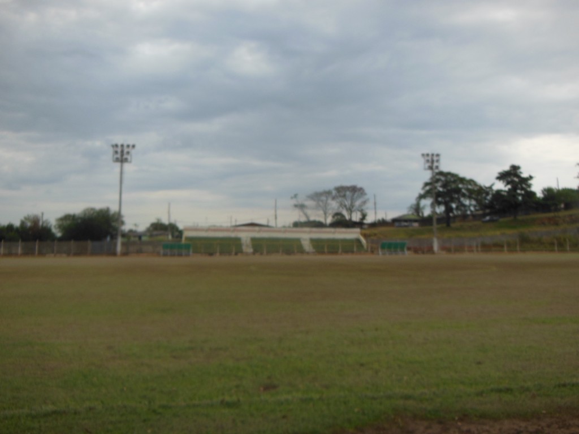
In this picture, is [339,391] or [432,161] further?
[432,161]

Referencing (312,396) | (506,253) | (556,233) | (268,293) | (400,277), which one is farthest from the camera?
(556,233)

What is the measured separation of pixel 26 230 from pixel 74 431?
63608mm

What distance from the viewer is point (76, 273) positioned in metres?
21.4

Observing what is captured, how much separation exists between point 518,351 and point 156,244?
53.7 metres

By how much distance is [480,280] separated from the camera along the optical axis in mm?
17094

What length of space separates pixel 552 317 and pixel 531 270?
44.7 ft

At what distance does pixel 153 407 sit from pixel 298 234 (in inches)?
2736

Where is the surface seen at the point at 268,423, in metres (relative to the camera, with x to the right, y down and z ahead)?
(-0.19, 1.87, 4.35)

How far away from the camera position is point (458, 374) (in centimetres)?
552

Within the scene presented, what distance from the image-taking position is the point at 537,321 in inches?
335

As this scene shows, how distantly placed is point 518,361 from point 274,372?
9.94 ft

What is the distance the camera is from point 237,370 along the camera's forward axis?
5.77 m

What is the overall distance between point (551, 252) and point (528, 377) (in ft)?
156

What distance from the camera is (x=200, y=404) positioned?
187 inches

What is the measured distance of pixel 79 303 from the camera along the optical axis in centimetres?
1128

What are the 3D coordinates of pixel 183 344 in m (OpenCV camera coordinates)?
(-1.56, 1.88, 7.09)

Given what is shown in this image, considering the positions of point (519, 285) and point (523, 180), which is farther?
point (523, 180)

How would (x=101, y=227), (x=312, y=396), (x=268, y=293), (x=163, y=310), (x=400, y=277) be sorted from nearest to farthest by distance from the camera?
(x=312, y=396), (x=163, y=310), (x=268, y=293), (x=400, y=277), (x=101, y=227)

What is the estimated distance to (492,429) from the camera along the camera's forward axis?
4309 mm

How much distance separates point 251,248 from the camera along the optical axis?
202ft

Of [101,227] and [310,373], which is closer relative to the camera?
[310,373]

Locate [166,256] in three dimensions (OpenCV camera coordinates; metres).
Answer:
(-12.65, 4.10, 49.53)
